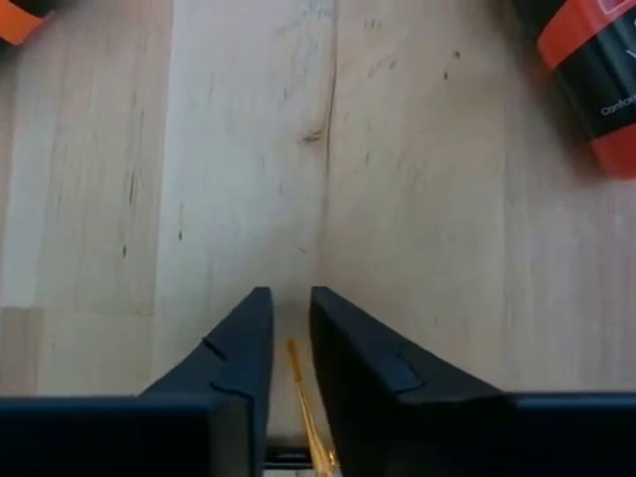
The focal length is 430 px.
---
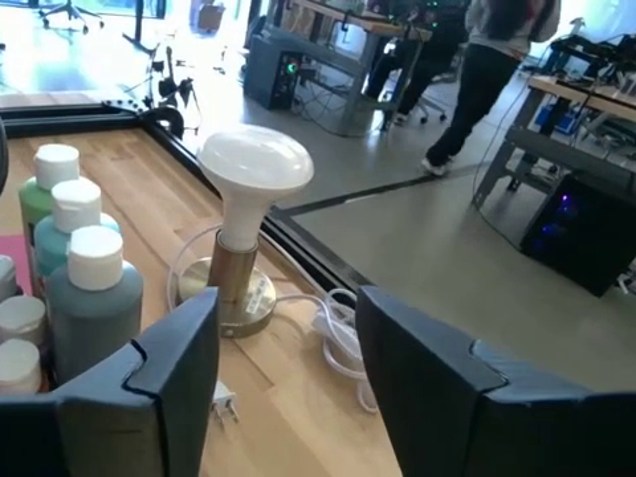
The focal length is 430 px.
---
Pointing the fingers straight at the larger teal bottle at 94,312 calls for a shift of 3.6 inches left and 2.2 inches down.
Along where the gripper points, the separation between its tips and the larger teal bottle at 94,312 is 3.6 inches.
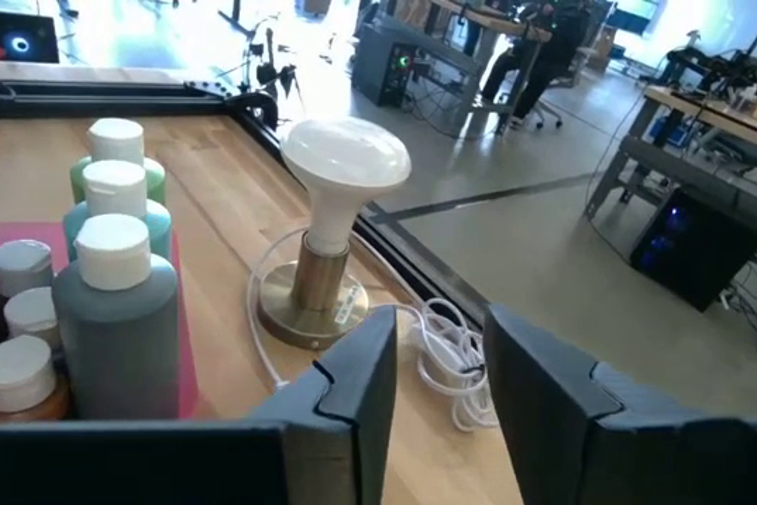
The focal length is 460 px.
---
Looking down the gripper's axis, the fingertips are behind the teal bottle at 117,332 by 2.7 inches.
